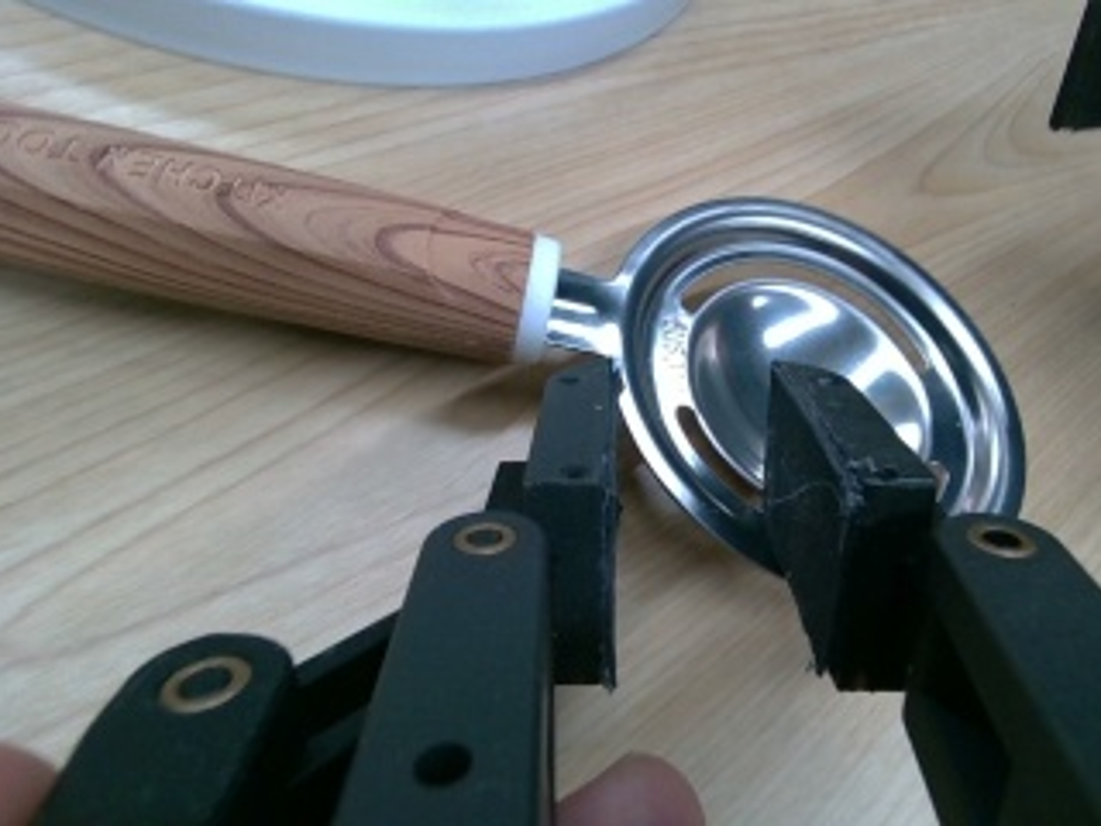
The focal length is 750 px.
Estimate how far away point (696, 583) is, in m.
0.110
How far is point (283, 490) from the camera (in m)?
0.097
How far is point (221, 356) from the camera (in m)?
0.103
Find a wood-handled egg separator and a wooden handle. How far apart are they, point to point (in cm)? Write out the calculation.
Wood-handled egg separator: pixel (755, 283), depth ≈ 12.0 cm
Wooden handle: pixel (104, 204), depth ≈ 9.0 cm
Offset in the image plane ≈ 8.4 cm
Depth offset = 12.0 - 9.0 = 3.0 cm
Distance = √(offset in the image plane² + depth offset²) = √(8.4² + 3.0²) = 8.9 cm
